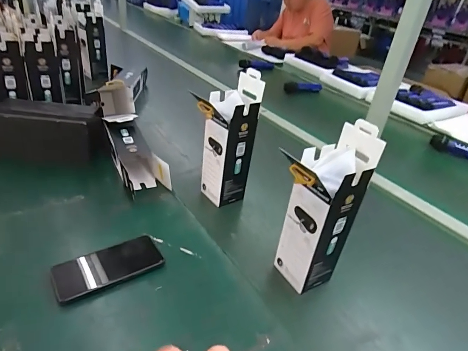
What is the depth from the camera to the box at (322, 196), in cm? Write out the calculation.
Edges: (361, 118), (291, 286)
Real span across the line of sight ≈ 28.6 cm
Span in pixels = √((361 - 291)² + (286 - 118)²) = 182 px
Focal length ≈ 330 px
Distance = focal length × real span / span in pixels = 330 × 28.6 / 182 = 51.9 cm
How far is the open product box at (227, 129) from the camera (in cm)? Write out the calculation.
Edges: (251, 68), (217, 206)
Real span across the line of sight ≈ 29.6 cm
Span in pixels = √((251 - 217)² + (206 - 68)²) = 142 px
Distance = focal length × real span / span in pixels = 330 × 29.6 / 142 = 68.8 cm
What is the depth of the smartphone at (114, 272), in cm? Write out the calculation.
Edges: (53, 287), (157, 247)
Real span across the line of sight ≈ 18.0 cm
Span in pixels = √((157 - 53)² + (287 - 247)²) = 111 px
Distance = focal length × real span / span in pixels = 330 × 18.0 / 111 = 53.5 cm
